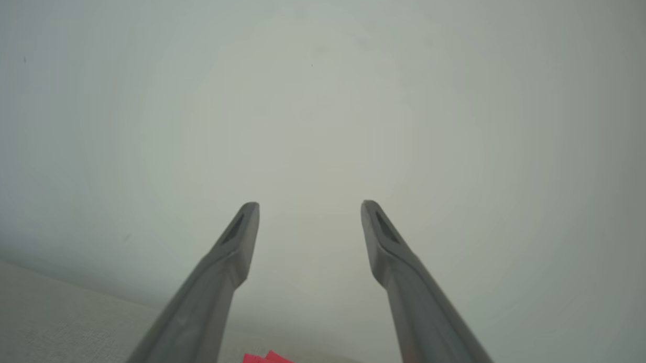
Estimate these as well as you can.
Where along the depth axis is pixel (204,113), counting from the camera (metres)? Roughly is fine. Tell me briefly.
It's roughly 0.40 metres from the lens.
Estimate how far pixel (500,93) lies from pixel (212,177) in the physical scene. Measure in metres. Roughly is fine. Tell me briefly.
Best guess: 0.46 metres.
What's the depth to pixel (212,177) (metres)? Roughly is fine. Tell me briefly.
Pixel (212,177) sits about 0.43 metres away.
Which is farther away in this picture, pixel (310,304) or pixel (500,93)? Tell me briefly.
I'd go with pixel (310,304).
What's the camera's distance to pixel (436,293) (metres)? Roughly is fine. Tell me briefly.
0.07 metres.
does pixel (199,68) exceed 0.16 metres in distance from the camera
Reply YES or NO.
YES
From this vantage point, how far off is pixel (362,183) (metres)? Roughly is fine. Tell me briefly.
About 0.43 metres.
